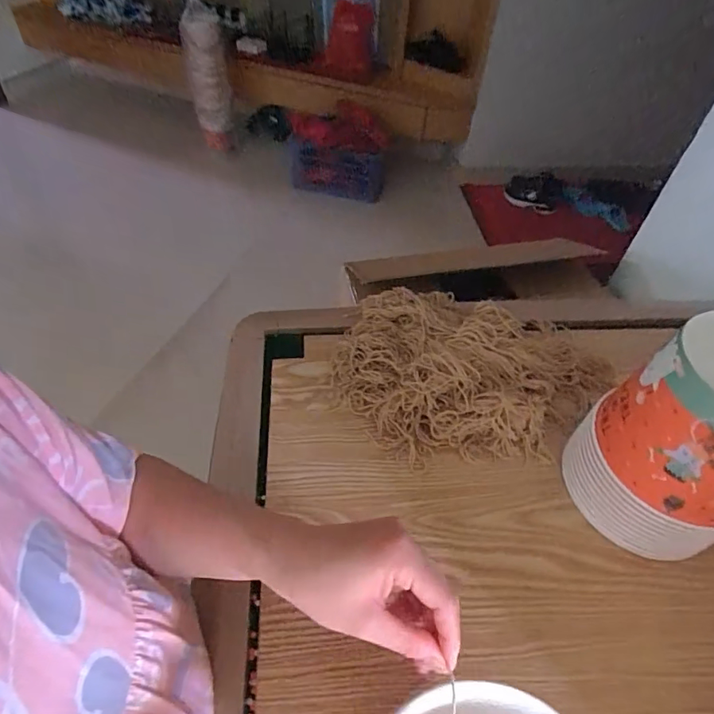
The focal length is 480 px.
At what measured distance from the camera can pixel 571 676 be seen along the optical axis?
1.383ft

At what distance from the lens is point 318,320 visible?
701mm

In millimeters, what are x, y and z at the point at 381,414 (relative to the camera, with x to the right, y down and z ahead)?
(28, 68, 561)

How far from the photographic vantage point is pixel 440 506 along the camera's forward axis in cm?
51.5

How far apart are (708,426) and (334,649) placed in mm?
362

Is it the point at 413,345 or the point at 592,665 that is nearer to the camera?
the point at 592,665

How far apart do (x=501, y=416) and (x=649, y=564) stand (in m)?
0.203

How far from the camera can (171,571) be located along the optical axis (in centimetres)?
35.0

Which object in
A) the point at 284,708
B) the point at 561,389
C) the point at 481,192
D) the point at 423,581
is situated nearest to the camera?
the point at 423,581

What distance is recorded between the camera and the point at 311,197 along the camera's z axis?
2680 millimetres

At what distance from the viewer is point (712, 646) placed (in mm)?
439

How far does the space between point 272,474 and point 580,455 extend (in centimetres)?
33.6

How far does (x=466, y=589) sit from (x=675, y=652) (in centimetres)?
19.0

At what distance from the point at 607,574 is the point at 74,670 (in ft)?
1.507

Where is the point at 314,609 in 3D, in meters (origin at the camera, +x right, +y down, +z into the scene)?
(-0.025, 0.146, 0.277)

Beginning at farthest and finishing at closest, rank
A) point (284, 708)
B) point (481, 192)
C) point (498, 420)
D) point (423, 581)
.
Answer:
point (481, 192) → point (498, 420) → point (284, 708) → point (423, 581)

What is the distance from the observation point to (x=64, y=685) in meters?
0.245

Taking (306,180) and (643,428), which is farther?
(306,180)

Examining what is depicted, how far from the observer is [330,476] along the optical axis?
0.535 metres

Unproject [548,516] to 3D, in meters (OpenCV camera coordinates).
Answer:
(0.205, 0.171, 0.512)

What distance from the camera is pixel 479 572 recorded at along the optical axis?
473mm

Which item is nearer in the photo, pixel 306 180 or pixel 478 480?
pixel 478 480

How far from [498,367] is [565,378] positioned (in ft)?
0.300
